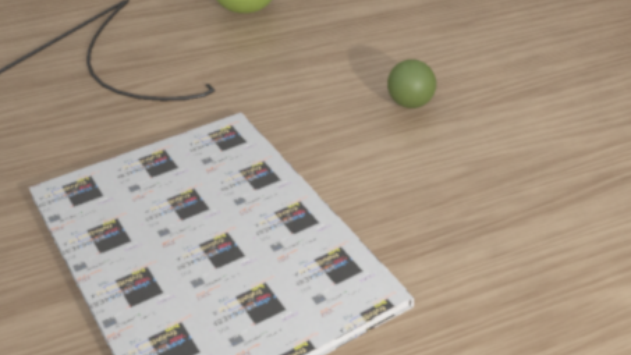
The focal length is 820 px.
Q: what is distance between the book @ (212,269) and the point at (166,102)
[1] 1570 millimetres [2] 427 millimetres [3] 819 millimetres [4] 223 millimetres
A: [4] 223 millimetres
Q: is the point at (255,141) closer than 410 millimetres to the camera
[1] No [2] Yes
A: [1] No
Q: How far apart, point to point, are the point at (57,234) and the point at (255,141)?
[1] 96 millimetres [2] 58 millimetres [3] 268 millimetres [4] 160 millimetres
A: [4] 160 millimetres
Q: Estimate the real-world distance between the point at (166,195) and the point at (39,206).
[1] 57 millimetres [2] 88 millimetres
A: [2] 88 millimetres
